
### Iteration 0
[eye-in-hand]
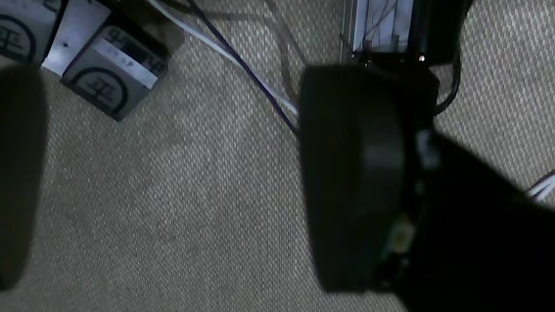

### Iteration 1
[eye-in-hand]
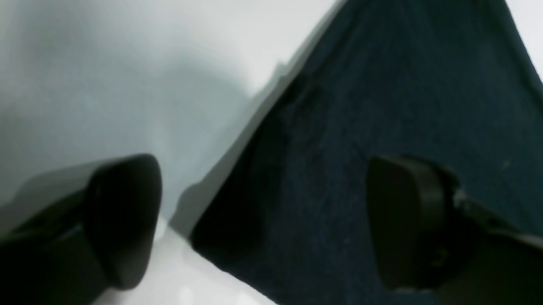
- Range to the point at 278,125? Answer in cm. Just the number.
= 15.9
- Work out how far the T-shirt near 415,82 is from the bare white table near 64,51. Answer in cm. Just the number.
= 20.7
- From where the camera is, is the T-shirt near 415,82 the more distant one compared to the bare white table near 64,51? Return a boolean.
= true
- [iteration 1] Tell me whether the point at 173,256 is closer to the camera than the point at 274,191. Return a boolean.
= true
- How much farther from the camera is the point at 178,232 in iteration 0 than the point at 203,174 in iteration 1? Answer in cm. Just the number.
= 59.7
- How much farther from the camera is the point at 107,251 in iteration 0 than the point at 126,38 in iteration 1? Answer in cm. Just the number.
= 61.7
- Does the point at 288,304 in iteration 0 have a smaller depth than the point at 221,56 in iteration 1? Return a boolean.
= false
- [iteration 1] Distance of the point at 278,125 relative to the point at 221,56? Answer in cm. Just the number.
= 4.2
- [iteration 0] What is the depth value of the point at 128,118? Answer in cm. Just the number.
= 63.8
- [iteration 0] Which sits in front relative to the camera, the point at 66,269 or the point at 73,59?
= point at 73,59
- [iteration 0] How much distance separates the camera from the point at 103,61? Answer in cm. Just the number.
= 57.4
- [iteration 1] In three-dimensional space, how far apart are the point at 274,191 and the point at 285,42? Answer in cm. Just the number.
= 8.1
